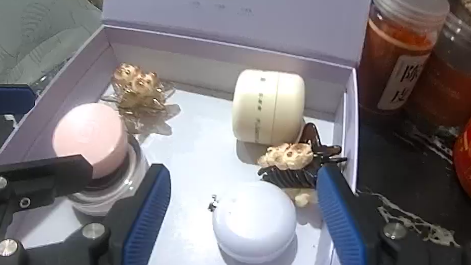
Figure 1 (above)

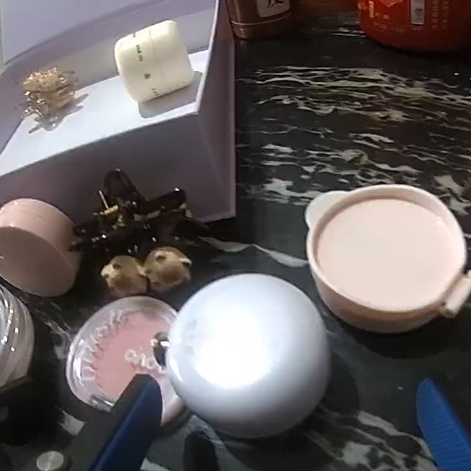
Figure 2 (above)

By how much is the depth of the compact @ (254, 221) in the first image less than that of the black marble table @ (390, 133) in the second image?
4.8 cm
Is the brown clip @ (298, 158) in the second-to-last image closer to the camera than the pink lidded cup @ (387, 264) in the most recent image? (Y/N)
N
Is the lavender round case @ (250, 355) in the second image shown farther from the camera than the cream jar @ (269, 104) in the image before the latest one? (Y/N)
N
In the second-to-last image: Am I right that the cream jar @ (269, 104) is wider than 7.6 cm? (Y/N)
N
